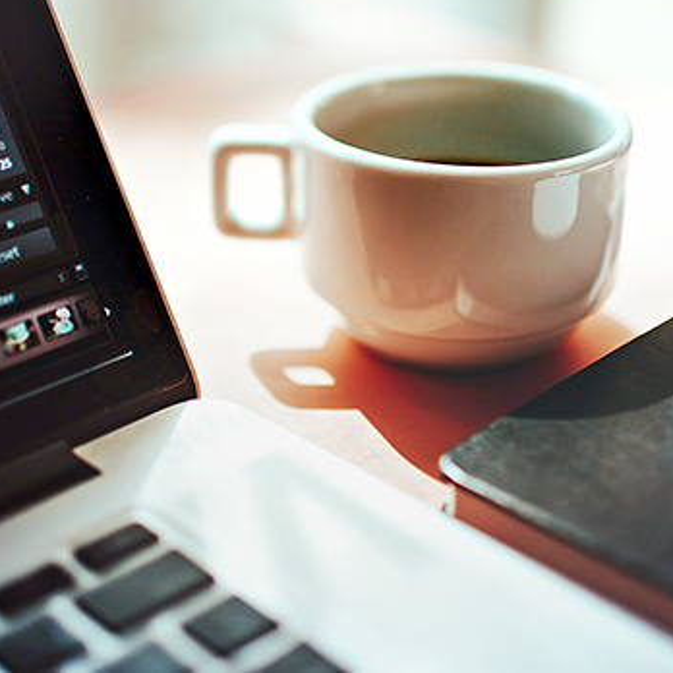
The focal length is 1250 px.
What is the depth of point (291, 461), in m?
0.257
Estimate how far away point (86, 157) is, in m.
0.267
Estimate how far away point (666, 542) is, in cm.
23.6
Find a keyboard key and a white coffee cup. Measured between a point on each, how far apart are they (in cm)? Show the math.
Keyboard key: at (144, 590), depth ≈ 22.1 cm
White coffee cup: at (447, 205), depth ≈ 28.7 cm
Offset in the image plane ≈ 9.2 cm
Depth offset = 28.7 - 22.1 = 6.6 cm
Straight-line distance = √(offset in the image plane² + depth offset²) = √(9.2² + 6.6²) = 11.3 cm
